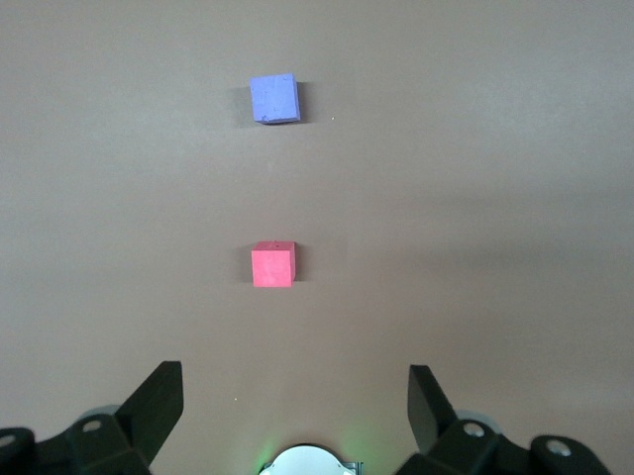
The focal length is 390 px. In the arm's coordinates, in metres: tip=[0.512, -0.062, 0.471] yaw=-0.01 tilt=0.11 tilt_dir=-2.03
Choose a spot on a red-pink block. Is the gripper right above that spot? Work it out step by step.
Red-pink block: pixel (273, 264)
Going straight down, the gripper lands at: (327, 225)
Gap right in the image ≈ -0.081 m
Gap up in the image ≈ -0.052 m
Image right, in the arm's axes = (cos(yaw), sin(yaw)) = (cos(-0.01), sin(-0.01)) = (1.000, -0.010)
Image up, in the arm's axes = (-sin(yaw), cos(yaw)) = (0.010, 1.000)
Move = gap right * image right + gap up * image up = -0.081 * (1.000, -0.010) + (-0.052) * (0.010, 1.000) = (-0.082, -0.051) m
New position = tip + move = (0.512, -0.062) + (-0.082, -0.051) = (0.430, -0.113) m
Distance to move = sqrt((-0.082)^2 + (-0.051)^2) = 0.097 m
Lined up (within 0.02 m)? 0.097 >= 0.02, so no
